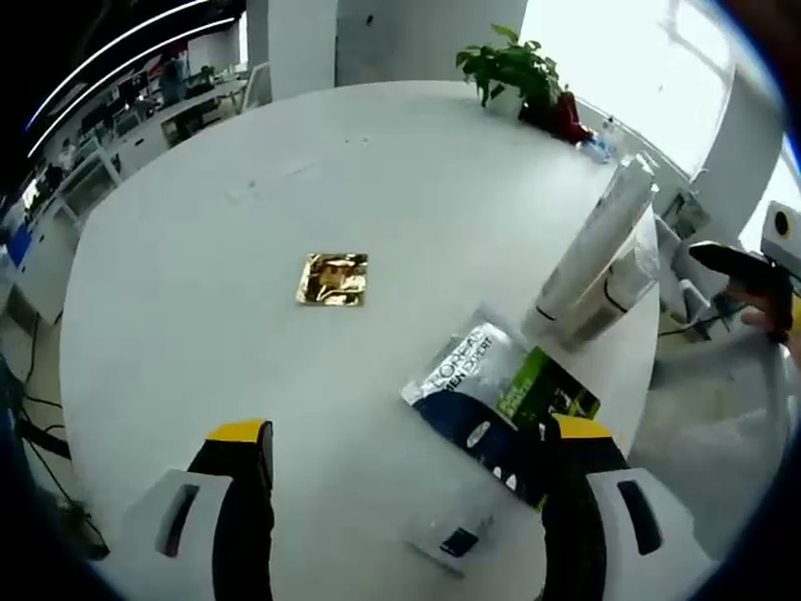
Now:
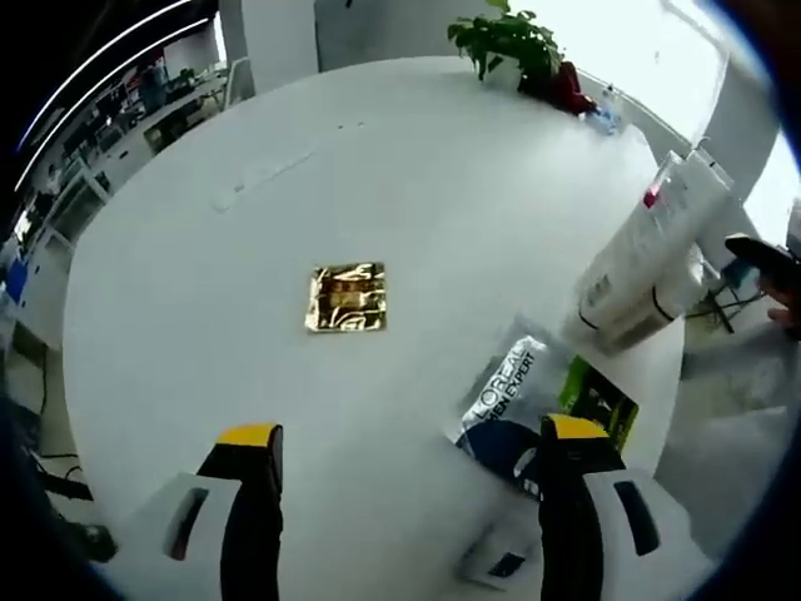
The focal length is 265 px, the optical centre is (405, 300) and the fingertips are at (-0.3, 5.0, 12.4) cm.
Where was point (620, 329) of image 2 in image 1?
[576, 321]
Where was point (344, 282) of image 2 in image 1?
[333, 266]
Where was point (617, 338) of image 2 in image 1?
[575, 330]
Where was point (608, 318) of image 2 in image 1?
[564, 310]
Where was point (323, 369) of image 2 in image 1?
[305, 339]
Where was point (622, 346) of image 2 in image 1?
[581, 338]
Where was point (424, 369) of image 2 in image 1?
[391, 342]
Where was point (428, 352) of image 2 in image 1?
[396, 328]
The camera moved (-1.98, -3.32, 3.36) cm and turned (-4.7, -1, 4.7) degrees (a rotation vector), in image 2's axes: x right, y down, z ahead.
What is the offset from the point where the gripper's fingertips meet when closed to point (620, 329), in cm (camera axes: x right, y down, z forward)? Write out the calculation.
Match in image 1: (576, 321)
Lens distortion: too large to triangulate
Depth ≈ 16.2 cm
Right of the camera ≈ 17.4 cm
Down from the camera ≈ 2.4 cm
Offset = (right, down, depth) - fingertips = (17.4, 2.4, 16.2) - (-0.3, 5.0, 12.4) = (17.7, -2.6, 3.8) cm
Between the fingers? no
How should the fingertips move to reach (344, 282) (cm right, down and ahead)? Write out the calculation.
Match in image 1: (333, 266)
Lens distortion: small
Corrected for the turn = (333, 266) rotated by (4.7, 1, -4.7) degrees = (334, 250)
Disparity in y = 250 - 282 = -32 px
Pixels from centre = 250 - 300 = -50 px
Depth = (focal length × move down - pixels from centre × move ahead) / disparity = (265 × (-3.32) - (-50) × 3.36) / (-32) = (-879.8 - (-168)) / (-32) = -711.8 / (-32) = 22.2 cm
Right of the camera = (x - centre x) × depth / focal length = (344 - 405) × 22.2 / 265 = -5.1 cm
Down from the camera = (y - centre y) × depth / focal length = (282 - 300) × 22.2 / 265 = -1.5 cm
Offset = (right, down, depth) - fingertips = (-5.1, -1.5, 22.2) - (-0.3, 5.0, 12.4) = (-4.8, -6.5, 9.8) cm
Between the fingers? no
